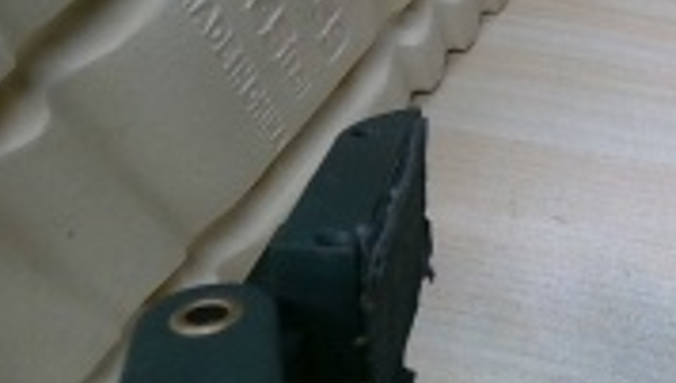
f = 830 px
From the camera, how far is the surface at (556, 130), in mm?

179 mm.

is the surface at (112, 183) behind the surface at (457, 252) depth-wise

No.

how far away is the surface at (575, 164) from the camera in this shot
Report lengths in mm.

173 mm.

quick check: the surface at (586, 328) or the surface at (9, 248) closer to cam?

The surface at (9, 248).

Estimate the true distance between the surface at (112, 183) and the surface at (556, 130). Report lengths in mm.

96 mm.

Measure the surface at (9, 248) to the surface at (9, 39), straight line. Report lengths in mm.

30 mm.

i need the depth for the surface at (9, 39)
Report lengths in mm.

104 mm.

